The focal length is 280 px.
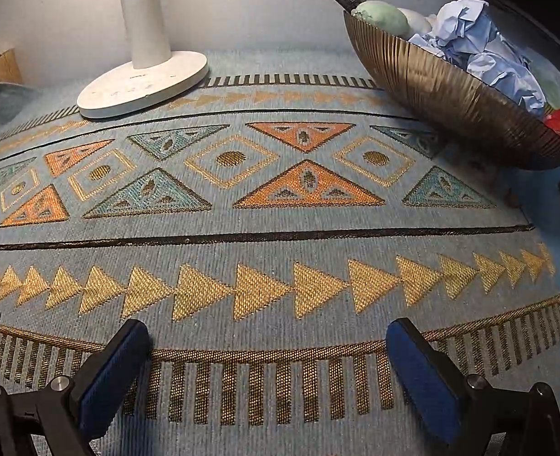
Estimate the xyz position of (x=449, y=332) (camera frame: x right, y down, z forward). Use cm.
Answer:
(7.4, 4.5, 9.9)

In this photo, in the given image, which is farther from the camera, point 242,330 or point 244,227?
point 244,227

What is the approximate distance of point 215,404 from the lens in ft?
0.27

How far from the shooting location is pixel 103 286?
10.9 cm

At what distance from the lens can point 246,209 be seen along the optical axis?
0.14 meters

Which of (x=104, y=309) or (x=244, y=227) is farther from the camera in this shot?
(x=244, y=227)

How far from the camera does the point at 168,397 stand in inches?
3.21

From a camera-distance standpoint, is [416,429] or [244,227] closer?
[416,429]

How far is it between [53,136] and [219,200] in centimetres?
21.3

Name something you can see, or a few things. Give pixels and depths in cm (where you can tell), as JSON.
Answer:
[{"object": "patterned mat", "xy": [263, 228], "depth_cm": 13.4}, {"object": "ribbed golden bowl", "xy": [454, 99]}]

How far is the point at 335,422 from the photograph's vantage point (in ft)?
0.26

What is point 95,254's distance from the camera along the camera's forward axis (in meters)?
0.12

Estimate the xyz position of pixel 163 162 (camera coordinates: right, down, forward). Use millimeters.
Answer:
(-75, -42, 167)

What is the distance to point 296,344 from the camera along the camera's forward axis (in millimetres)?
98

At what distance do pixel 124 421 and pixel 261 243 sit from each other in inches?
3.81

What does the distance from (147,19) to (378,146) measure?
0.948ft

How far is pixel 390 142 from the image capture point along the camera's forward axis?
188mm

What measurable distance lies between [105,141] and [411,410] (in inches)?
10.20
